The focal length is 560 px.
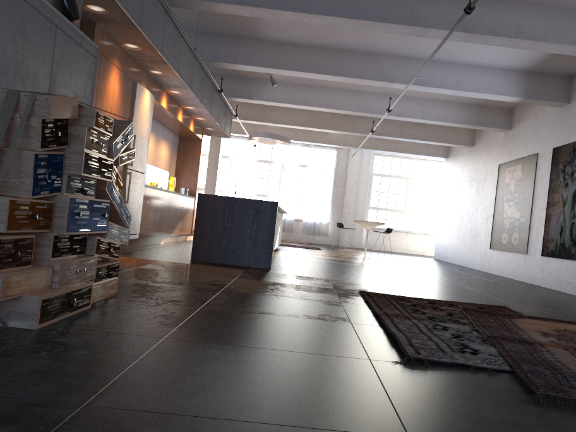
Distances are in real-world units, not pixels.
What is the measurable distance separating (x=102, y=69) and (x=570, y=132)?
8078mm

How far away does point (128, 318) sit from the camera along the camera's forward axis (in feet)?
11.2

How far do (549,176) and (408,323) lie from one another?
793 centimetres

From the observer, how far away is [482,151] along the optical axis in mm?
15096

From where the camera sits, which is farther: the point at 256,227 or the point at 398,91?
the point at 398,91

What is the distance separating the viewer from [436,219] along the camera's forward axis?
2185cm

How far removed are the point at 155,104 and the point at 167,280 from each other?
5.06 metres

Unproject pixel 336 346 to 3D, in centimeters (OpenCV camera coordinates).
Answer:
(28, 76, 323)

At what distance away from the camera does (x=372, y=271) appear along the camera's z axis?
9.59m

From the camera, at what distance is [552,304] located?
7.12m

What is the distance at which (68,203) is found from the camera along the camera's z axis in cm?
332

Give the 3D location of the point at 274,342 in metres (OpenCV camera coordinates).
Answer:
(-0.08, 0.72, 3.18)

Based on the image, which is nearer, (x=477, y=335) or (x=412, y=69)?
(x=477, y=335)

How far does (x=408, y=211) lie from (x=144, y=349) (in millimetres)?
19915

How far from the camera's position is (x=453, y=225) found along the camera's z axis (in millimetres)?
17162

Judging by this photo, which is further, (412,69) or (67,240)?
(412,69)

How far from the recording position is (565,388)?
8.69 ft

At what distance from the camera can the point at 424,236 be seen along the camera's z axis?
21737mm

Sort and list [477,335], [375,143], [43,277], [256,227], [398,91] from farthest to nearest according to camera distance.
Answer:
[375,143], [398,91], [256,227], [477,335], [43,277]

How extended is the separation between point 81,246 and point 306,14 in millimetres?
5015

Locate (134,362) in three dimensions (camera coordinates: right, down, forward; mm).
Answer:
(-670, 642, 2475)

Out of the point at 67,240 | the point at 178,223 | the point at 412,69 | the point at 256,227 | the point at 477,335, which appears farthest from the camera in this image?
the point at 178,223

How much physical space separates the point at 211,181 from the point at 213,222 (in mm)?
11114
